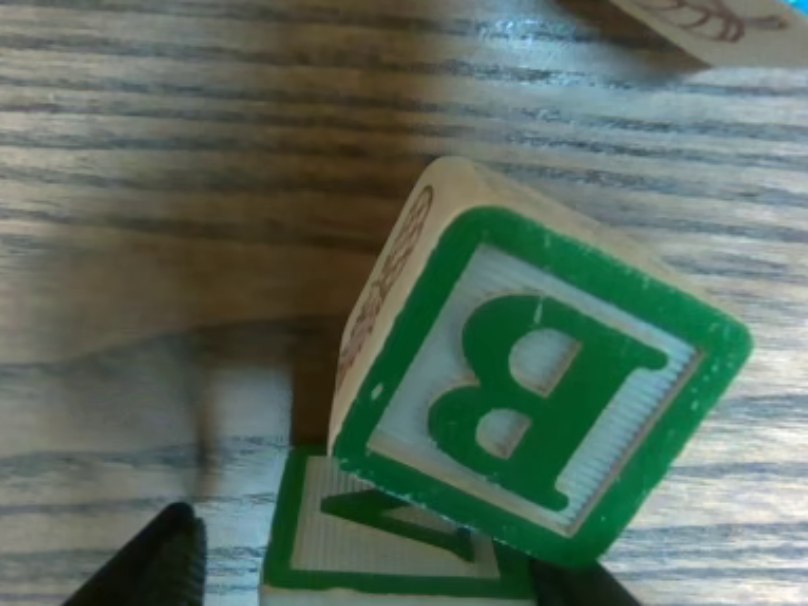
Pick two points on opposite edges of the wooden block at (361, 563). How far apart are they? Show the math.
True size ≈ 2.9 cm
Edges: (264, 563), (526, 563)
Size in the image = 526 - 264 = 262 px
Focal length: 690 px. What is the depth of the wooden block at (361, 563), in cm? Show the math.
Distance = focal length × true size / size in the image = 690 × 2.9 / 262 = 7.6 cm
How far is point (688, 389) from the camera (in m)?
0.061
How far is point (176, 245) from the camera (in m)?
0.092
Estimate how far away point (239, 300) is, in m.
0.094
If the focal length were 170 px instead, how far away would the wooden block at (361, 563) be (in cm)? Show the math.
Distance = focal length × true size / size in the image = 170 × 2.9 / 262 = 1.9 cm
